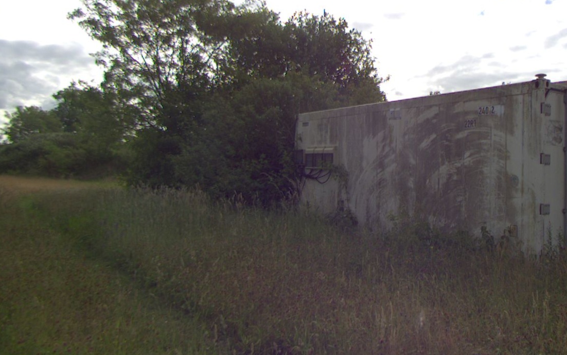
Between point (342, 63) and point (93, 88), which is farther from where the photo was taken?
point (342, 63)

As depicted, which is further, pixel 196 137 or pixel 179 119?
pixel 179 119

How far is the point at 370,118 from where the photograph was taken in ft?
30.0

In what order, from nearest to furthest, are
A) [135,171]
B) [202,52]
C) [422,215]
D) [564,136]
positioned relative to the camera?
[564,136]
[422,215]
[135,171]
[202,52]

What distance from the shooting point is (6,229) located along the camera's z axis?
875 cm

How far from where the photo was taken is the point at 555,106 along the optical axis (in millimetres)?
6371

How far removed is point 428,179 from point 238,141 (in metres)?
5.23

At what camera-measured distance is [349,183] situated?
9.69 meters

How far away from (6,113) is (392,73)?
213 feet

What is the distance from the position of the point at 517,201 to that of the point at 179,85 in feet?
31.2

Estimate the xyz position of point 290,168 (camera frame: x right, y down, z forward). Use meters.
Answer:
(0.17, -0.18, 10.67)

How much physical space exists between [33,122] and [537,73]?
69347mm

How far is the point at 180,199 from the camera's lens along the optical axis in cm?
972

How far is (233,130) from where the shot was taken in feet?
37.7

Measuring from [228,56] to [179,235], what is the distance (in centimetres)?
843

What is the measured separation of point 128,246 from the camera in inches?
307

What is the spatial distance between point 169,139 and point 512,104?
29.3 feet

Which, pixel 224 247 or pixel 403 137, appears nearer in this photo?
pixel 224 247

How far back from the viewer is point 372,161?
910 cm

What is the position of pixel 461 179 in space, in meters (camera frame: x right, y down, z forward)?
(2.66, 0.03, 7.35)

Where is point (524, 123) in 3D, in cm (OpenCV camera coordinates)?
(321, -69, 644)

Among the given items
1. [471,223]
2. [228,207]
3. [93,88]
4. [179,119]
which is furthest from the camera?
[93,88]

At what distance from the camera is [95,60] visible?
1691cm
